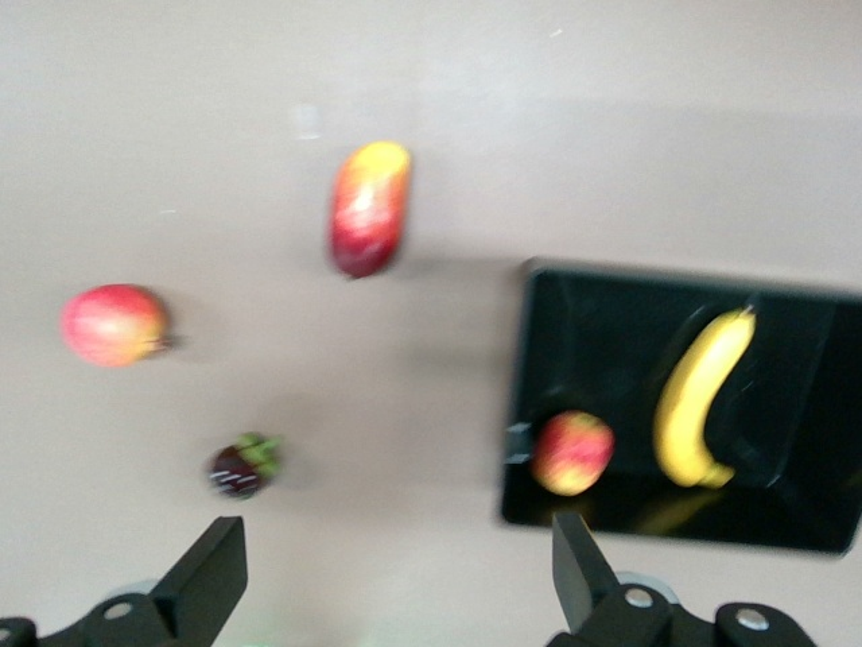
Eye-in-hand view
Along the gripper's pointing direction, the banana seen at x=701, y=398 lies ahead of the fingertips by 0.336 m.
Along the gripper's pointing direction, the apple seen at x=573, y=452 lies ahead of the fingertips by 0.322 m.
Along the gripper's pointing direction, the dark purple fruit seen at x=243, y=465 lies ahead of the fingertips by 0.358 m.
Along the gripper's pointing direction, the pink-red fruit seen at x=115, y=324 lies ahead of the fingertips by 0.313 m.
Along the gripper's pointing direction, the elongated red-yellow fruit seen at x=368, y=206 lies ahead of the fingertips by 0.286 m.
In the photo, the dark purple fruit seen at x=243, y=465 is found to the left of the gripper.
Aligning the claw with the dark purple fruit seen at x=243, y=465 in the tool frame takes 0.186 m to the left and 0.108 m down.
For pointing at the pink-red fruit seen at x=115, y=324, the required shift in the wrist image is up.
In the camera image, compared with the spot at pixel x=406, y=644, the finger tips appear higher.
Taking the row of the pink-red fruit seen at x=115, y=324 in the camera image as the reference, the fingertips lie below it.
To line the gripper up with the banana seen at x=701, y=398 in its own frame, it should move 0.266 m to the right and 0.034 m down.
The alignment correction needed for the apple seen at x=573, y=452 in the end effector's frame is 0.140 m to the right and 0.082 m down.
